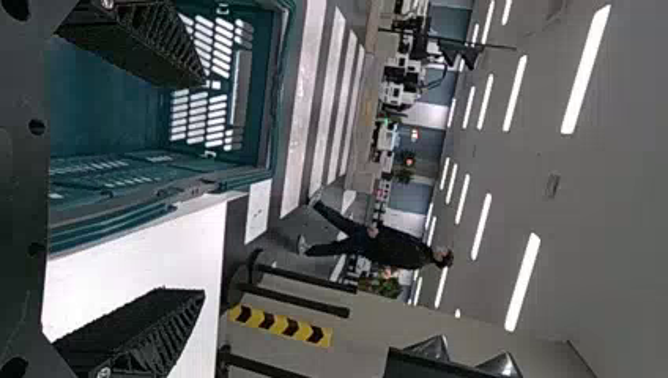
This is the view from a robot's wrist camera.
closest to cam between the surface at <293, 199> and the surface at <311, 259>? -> The surface at <293, 199>.
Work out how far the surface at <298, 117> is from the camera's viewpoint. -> 10.7 ft.
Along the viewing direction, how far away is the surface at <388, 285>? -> 34.0 ft.
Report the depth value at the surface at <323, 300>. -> 10.1 ft.
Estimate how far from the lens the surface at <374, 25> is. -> 19.5 ft.
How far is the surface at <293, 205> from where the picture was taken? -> 12.1 ft.
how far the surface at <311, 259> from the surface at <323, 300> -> 6.6 ft.
